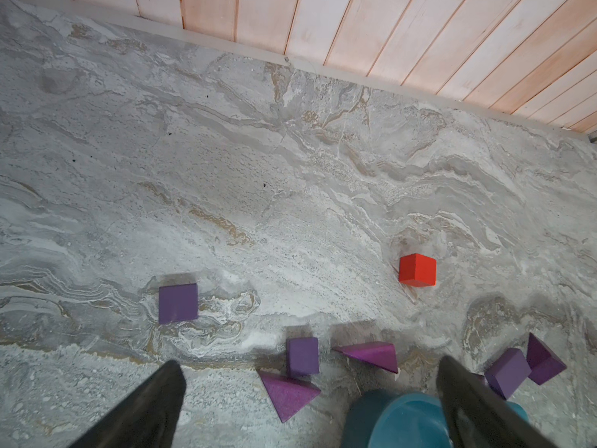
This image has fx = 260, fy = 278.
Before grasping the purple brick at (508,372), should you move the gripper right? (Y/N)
Y

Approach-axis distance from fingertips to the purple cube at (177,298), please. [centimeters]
10.9 centimeters

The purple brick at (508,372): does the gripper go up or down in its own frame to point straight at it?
down

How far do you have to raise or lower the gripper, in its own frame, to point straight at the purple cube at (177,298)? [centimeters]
down: 6.7 centimeters

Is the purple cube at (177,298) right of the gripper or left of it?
left

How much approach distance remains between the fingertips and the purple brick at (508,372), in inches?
5.5 inches

